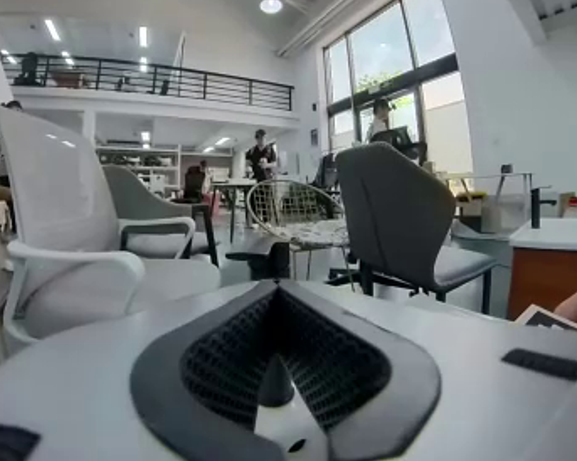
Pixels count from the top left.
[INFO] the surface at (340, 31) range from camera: 3.863 metres
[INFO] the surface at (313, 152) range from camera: 5.365 metres
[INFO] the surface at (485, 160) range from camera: 2.716 metres
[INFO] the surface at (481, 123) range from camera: 2.602 metres
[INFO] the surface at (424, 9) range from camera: 2.674 metres
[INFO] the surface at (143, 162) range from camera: 4.292 metres
